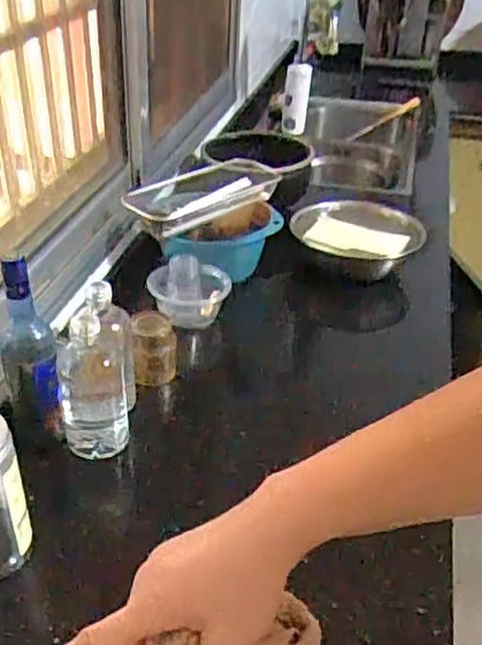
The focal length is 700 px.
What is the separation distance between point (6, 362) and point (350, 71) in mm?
1893

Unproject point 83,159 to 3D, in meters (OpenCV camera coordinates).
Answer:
(-0.296, -0.300, 1.338)

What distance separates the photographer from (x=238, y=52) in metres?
2.453

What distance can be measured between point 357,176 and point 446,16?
807mm

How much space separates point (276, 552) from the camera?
379mm

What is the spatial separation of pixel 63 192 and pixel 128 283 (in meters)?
0.193

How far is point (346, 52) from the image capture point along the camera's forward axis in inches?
100.33

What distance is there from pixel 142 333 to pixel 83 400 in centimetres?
13.6

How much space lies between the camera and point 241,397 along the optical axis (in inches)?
50.09

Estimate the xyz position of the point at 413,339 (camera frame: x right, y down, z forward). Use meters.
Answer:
(0.340, 0.037, 1.419)

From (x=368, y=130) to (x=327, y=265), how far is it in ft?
3.420

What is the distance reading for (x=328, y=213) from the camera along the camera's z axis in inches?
54.02

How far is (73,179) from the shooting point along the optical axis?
4.224 ft

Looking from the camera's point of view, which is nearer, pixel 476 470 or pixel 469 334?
pixel 476 470

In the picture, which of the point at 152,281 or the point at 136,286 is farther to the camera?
the point at 136,286

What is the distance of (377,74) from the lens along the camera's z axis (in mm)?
2447

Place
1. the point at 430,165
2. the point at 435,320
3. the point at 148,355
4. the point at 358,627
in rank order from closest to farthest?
1. the point at 358,627
2. the point at 148,355
3. the point at 435,320
4. the point at 430,165

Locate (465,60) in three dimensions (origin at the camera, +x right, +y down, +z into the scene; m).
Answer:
(0.703, -0.815, 2.390)

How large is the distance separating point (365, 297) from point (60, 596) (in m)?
0.783

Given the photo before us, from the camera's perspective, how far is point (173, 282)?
3.697ft

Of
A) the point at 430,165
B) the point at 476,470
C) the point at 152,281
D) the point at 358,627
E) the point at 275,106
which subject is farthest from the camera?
the point at 430,165

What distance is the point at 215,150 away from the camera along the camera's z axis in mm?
1526

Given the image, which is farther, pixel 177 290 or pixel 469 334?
pixel 469 334
